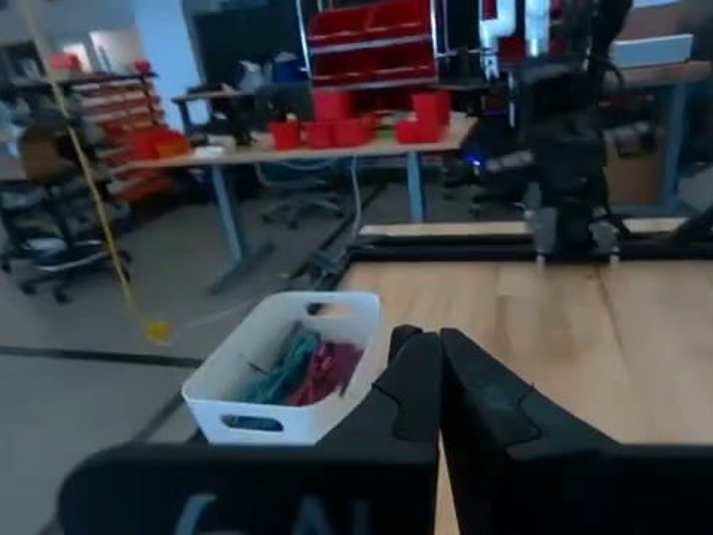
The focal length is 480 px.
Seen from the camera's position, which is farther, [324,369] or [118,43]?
[118,43]

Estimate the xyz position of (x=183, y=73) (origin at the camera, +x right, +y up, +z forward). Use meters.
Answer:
(-1.732, 1.957, 5.026)

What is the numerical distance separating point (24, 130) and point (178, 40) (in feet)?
7.94

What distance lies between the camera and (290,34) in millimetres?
4284

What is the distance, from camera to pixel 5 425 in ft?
6.79

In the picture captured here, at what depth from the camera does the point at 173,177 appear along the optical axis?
4499 millimetres

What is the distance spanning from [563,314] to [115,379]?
7.187ft

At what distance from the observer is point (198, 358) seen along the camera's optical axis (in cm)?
229.4

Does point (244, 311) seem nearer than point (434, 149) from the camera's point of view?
No

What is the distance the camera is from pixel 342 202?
12.728 feet

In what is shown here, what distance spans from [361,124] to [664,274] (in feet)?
5.77

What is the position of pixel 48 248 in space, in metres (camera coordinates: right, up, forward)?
(-2.149, 0.129, 3.557)

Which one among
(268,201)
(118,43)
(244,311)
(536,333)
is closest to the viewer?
(536,333)

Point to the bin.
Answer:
(256,399)

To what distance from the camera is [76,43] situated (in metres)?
4.76

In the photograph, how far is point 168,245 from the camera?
3851 mm

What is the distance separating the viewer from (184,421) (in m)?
1.91

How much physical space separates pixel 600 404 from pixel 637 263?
0.34 metres

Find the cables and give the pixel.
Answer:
(305, 367)
